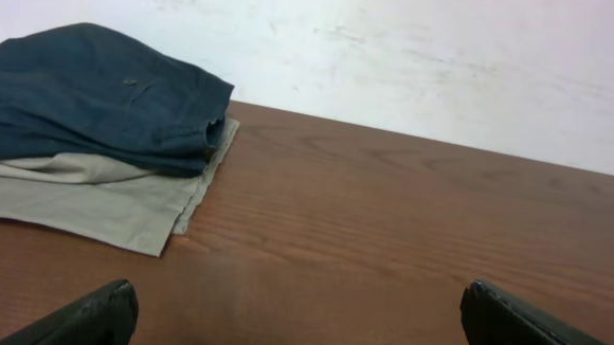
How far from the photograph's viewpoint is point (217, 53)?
1.789 feet

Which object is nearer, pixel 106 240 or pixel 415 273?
pixel 106 240

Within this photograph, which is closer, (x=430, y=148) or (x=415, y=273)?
(x=415, y=273)

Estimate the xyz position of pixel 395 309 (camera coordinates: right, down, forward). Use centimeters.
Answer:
(7.7, 12.0, 29.8)

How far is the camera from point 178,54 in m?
0.54

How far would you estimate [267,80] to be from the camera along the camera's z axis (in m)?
0.57

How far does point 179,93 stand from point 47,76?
0.13 meters

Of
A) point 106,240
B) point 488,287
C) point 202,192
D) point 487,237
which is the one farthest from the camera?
point 487,237

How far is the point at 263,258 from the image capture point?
31.3 centimetres

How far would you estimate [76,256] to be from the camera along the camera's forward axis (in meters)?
0.27

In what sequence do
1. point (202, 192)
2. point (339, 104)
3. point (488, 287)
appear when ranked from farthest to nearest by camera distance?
point (339, 104)
point (202, 192)
point (488, 287)

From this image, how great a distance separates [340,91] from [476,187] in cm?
26.5

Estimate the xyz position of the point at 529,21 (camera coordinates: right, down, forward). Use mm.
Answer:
(347, -235, 538)

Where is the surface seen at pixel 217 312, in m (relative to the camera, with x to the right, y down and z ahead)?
(-0.068, 0.106, 0.257)

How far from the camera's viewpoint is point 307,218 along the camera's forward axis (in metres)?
0.37

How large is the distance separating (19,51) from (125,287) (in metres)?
0.40

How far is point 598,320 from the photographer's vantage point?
0.34 metres

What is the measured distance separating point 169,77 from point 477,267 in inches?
16.70

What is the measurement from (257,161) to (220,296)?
211 mm

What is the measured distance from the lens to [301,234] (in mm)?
350

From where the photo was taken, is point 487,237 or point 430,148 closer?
point 487,237

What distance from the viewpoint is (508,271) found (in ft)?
1.23

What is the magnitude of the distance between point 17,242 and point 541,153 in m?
0.80
